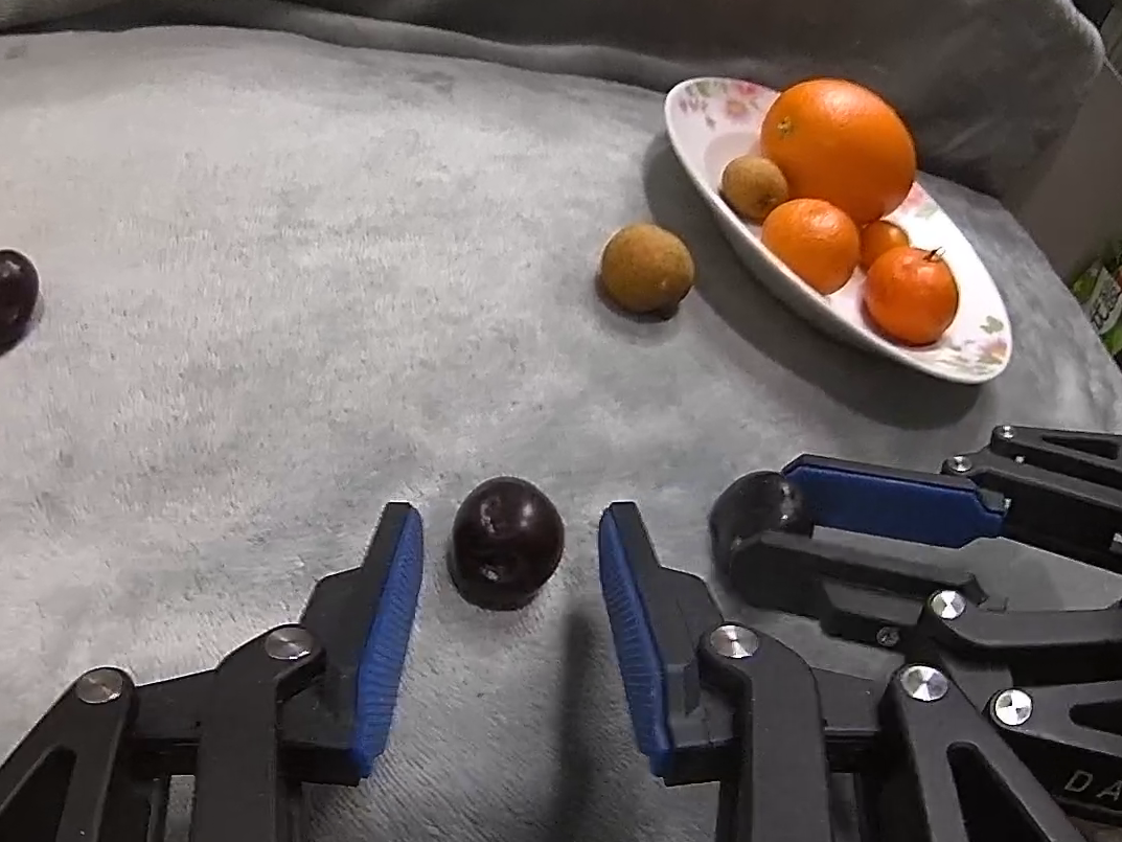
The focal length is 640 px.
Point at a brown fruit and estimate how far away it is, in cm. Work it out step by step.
Location: (648, 262)
Edge pixels: (605, 244), (685, 294)
Size in the image = √((685 - 605)² + (294 - 244)²) = 94 px
True size ≈ 2.8 cm
Distance = focal length × true size / size in the image = 640 × 2.8 / 94 = 19.1 cm
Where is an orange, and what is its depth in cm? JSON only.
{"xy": [840, 143], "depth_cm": 22.4}
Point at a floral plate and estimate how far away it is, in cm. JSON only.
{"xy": [712, 115], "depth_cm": 26.1}
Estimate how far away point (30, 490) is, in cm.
10.8
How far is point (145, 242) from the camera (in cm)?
15.7
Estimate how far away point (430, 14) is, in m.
0.27
